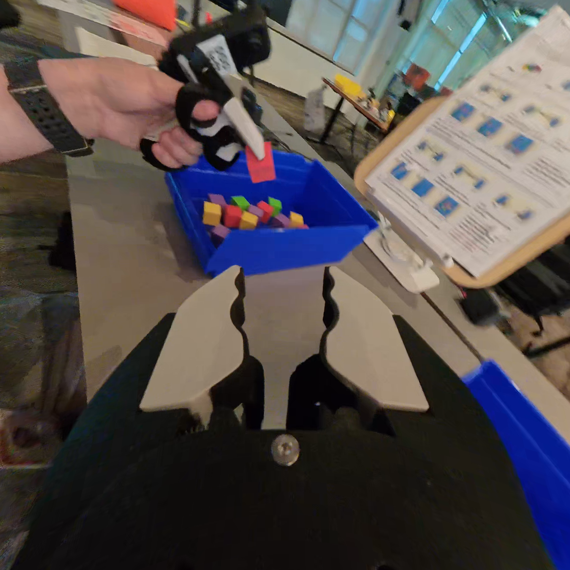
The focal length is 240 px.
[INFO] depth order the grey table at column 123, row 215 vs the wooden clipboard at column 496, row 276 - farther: The wooden clipboard.
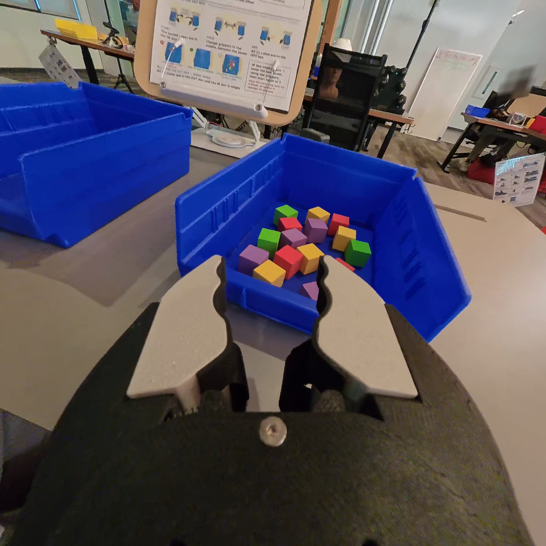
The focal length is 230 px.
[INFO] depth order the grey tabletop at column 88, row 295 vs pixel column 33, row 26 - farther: Pixel column 33, row 26.
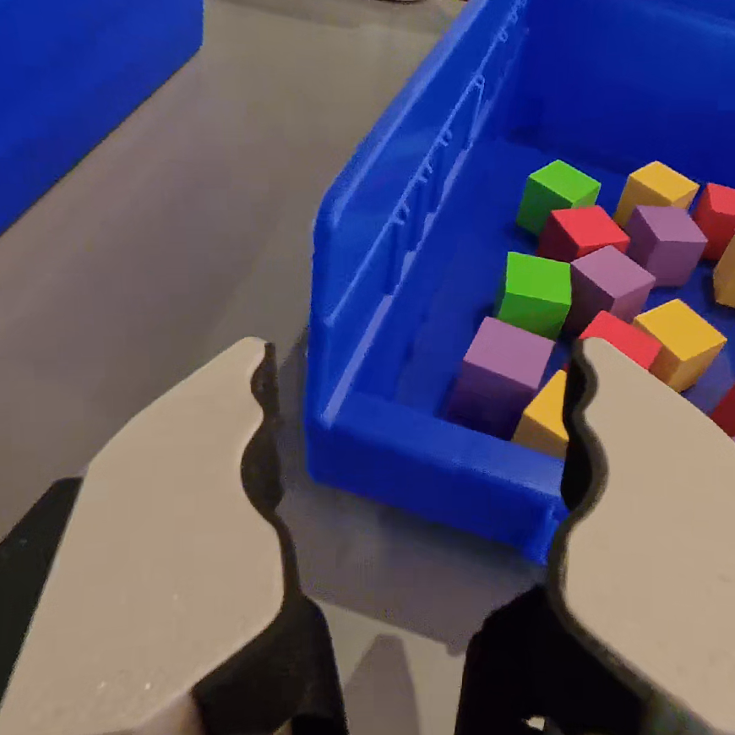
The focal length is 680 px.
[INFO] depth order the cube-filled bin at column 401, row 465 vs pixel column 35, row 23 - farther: Pixel column 35, row 23.
